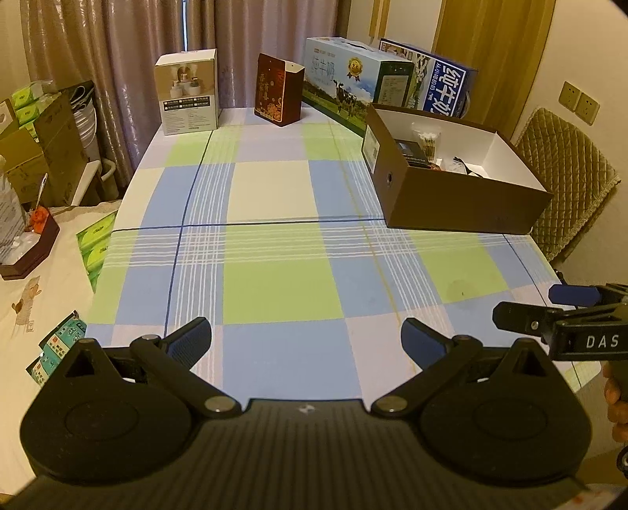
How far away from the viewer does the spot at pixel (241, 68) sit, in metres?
approximately 1.292m
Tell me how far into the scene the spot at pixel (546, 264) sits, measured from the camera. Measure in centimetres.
approximately 44.4cm
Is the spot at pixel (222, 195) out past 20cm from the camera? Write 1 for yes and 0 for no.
1
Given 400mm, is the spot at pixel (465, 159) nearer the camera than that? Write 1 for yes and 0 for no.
0
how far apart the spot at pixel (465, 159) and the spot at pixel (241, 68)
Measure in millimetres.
approximately 1220mm
